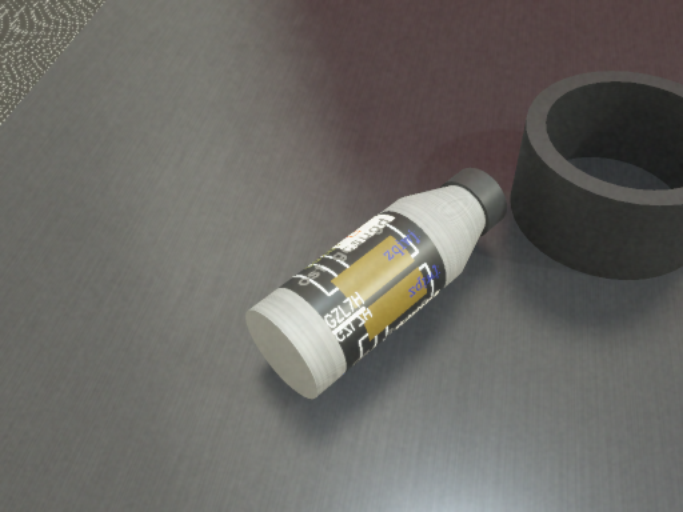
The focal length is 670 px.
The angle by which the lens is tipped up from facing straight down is 41°.
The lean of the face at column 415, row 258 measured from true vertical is 52°.
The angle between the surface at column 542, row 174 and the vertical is 0°.
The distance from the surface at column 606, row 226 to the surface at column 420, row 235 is 8 centimetres.
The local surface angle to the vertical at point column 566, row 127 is 0°.
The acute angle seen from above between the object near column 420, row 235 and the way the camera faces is 49°.
